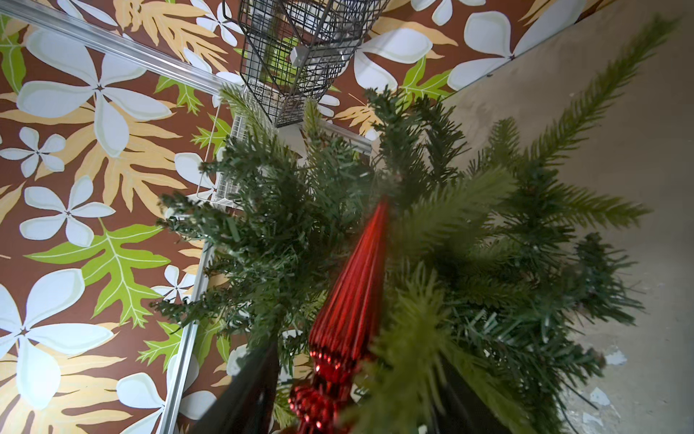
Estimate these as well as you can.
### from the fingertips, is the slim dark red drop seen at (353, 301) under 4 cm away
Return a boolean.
True

